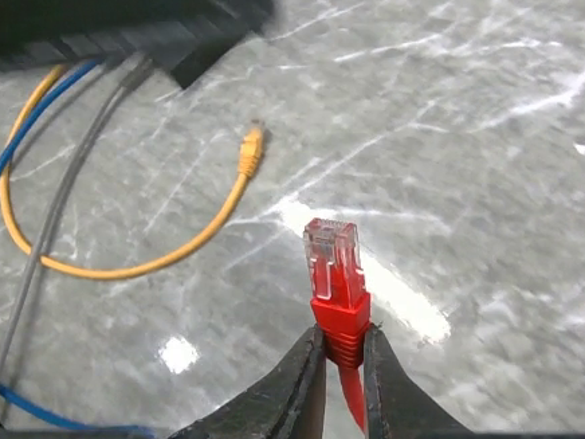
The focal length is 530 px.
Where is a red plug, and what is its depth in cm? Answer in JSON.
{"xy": [340, 296], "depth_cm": 13.2}
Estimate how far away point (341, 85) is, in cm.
40.6
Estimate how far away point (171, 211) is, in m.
0.398
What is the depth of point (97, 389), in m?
0.369
